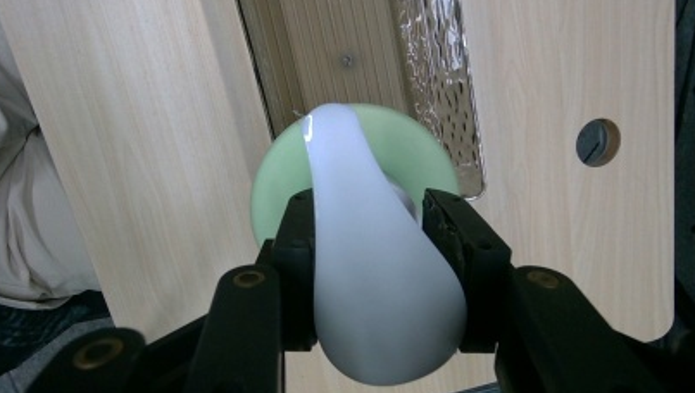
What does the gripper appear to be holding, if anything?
It seems to be holding a smooth, pale object that is rounded at one end and narrower at the other, with a light green round part beneath it.
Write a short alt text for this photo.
A wrist camera looks down past black gripper jaws at a light wood-grain table with a hole in it.
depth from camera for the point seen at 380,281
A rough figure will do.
approximately 8 cm
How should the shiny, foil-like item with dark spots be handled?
Handle it gently by its edges, as its crinkled surface looks thin and easy to dent or tear.
